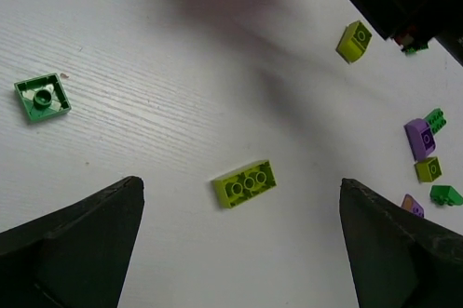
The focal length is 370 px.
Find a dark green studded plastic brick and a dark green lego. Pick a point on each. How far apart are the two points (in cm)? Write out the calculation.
Dark green studded plastic brick: at (41, 94), depth ≈ 30.0 cm
Dark green lego: at (442, 194), depth ≈ 59.0 cm
Gap across the image ≈ 49.9 cm
Depth gap = 59.0 − 30.0 = 29.0 cm
Distance = √(gap across the image² + depth gap²) = √(49.9² + 29.0²) = 57.7 cm
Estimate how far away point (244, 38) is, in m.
0.426
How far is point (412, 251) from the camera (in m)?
0.080
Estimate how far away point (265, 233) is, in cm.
42.2
